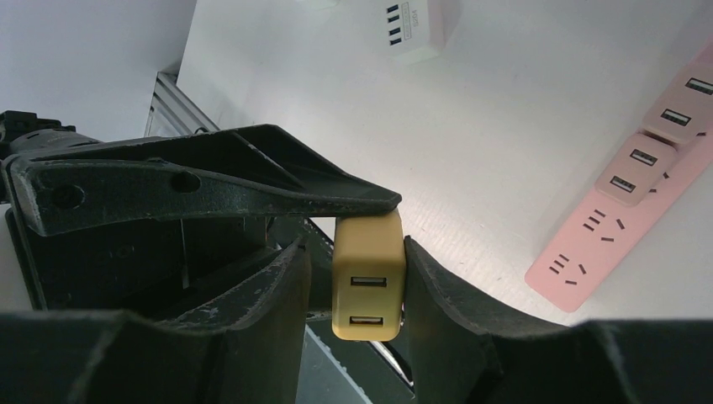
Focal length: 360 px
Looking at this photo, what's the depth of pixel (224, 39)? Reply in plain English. Pixel (224, 39) has a depth from the camera of 0.557m.
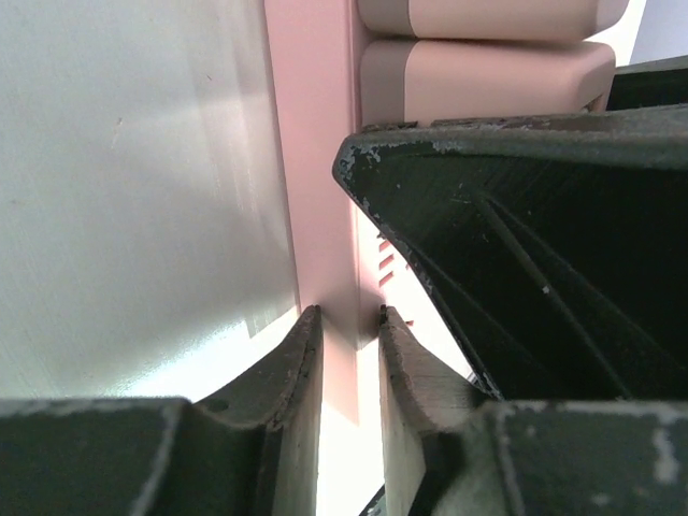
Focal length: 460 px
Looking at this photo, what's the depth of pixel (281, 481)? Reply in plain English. Pixel (281, 481) has a depth from the camera of 0.056m.
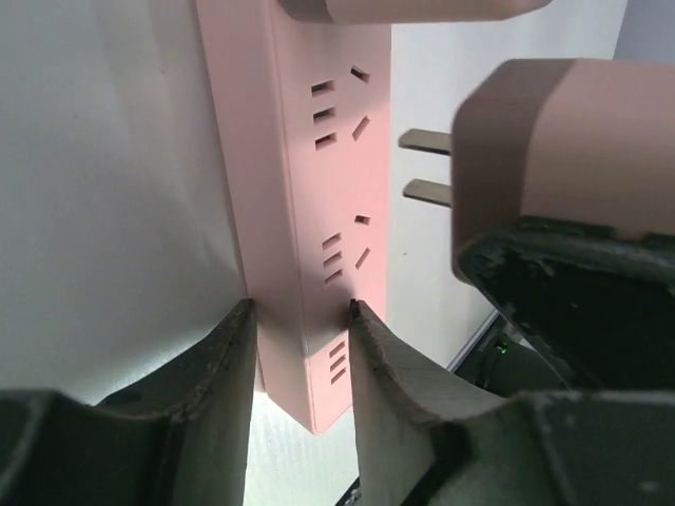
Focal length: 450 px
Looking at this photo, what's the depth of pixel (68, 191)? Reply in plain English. Pixel (68, 191) has a depth from the camera of 0.095m.
